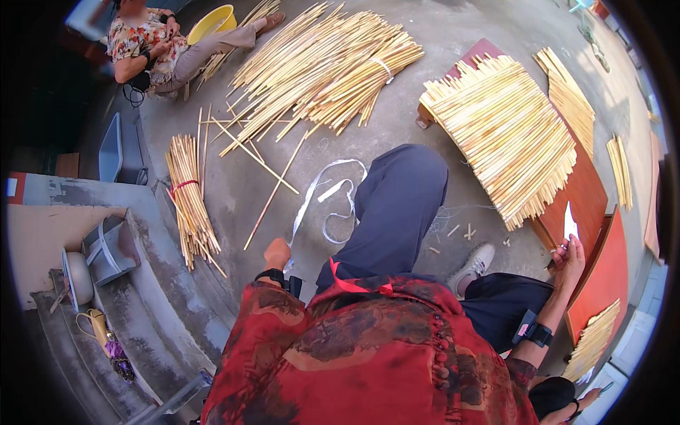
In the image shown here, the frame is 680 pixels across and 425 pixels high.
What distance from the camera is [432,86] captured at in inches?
19.95

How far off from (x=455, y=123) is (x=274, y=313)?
59.0 centimetres

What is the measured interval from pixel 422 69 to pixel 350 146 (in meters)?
0.465

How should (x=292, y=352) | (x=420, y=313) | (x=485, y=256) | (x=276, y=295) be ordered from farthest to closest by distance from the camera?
1. (x=485, y=256)
2. (x=276, y=295)
3. (x=420, y=313)
4. (x=292, y=352)

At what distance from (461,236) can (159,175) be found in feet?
4.801

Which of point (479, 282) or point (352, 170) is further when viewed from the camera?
point (352, 170)

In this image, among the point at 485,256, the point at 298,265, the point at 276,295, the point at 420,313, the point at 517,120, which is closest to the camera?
the point at 420,313

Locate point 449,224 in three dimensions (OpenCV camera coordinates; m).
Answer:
(0.378, 0.048, 0.694)

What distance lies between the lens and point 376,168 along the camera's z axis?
0.400 metres

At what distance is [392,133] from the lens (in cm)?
73.9

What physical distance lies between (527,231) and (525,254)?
92 mm

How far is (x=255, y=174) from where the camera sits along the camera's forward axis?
0.814m

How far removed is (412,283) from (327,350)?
20.9 centimetres

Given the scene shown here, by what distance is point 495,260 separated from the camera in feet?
2.157

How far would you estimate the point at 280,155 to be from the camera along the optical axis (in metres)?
0.801

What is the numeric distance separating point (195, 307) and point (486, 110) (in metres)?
1.265

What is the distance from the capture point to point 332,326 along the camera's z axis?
0.711 feet

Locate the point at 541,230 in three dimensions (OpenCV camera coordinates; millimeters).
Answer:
(629, 64, 459)

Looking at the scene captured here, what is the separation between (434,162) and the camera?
0.318 meters

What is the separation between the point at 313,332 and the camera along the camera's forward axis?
0.693 feet

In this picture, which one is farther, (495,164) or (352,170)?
(352,170)

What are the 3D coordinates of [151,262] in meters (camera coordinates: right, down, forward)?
(-0.792, 0.217, 0.639)

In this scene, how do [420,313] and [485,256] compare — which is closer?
[420,313]
